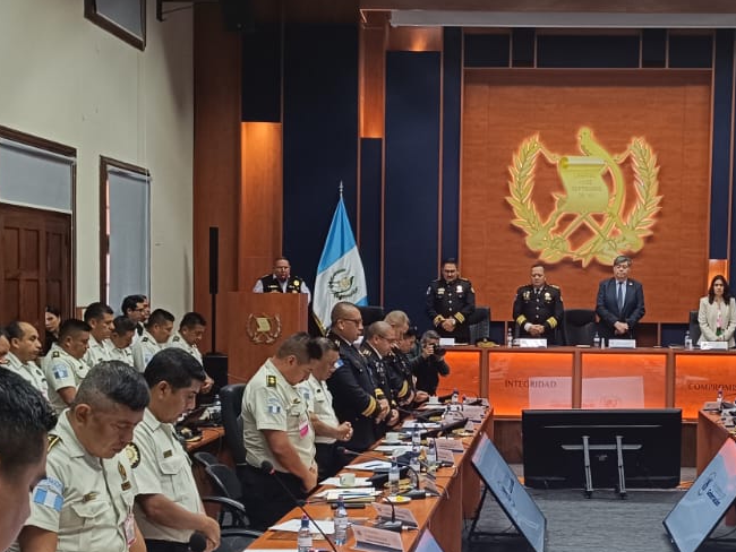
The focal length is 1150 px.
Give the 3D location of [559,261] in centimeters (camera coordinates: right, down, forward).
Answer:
(221, -16, 1311)

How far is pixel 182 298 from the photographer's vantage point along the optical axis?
12.3 m

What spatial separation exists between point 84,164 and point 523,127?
5379 mm

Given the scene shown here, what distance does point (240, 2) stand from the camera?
12.2 metres

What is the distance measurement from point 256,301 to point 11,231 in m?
3.36

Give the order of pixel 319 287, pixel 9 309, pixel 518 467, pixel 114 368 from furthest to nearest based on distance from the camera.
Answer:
pixel 319 287, pixel 518 467, pixel 9 309, pixel 114 368

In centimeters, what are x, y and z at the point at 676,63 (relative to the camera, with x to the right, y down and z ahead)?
(345, -237, 1276)

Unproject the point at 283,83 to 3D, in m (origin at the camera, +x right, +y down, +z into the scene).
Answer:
(-0.86, -2.05, 12.74)

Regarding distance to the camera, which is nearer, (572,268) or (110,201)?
(110,201)

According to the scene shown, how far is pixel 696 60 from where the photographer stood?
12.7 metres

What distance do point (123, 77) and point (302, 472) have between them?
19.5 feet

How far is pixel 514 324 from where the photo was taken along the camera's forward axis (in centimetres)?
1123

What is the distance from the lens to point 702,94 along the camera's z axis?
12750 millimetres

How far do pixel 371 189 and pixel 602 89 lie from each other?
2.86 metres

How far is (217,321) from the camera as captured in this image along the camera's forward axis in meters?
11.7

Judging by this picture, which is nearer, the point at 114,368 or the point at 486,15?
the point at 114,368

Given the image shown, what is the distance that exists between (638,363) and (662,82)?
4.35 metres

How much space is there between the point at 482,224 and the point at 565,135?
1.38m

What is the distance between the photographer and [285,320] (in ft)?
36.3

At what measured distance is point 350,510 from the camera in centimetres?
478

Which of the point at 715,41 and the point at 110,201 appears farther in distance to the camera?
the point at 715,41

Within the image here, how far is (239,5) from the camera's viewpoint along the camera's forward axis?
479 inches

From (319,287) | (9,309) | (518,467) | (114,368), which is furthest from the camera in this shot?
(319,287)
